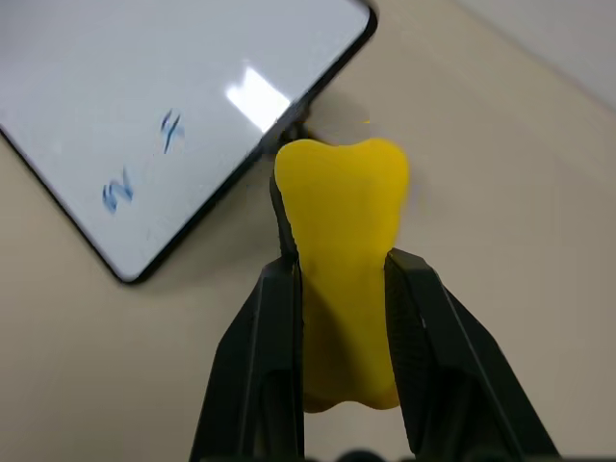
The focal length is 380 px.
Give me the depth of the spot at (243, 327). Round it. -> About 3 inches.
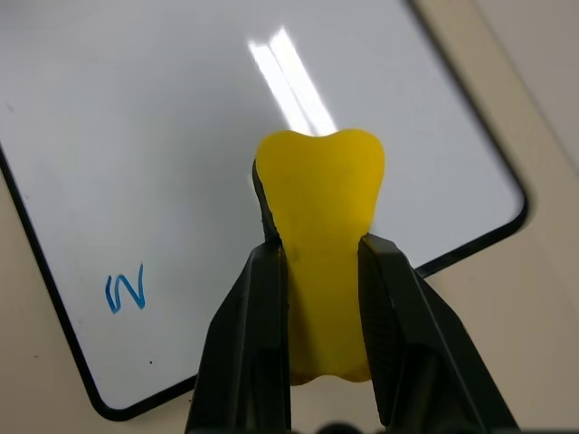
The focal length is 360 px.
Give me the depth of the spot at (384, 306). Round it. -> About 3 inches.
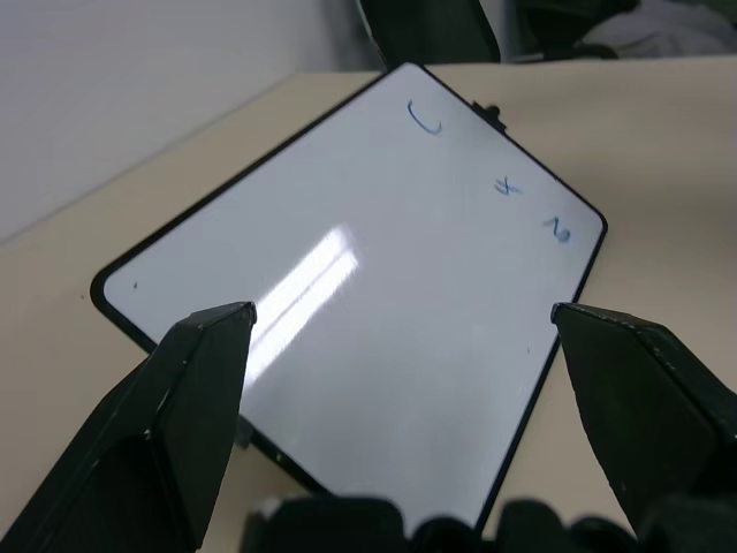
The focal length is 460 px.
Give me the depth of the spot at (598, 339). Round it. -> About 3 inches.
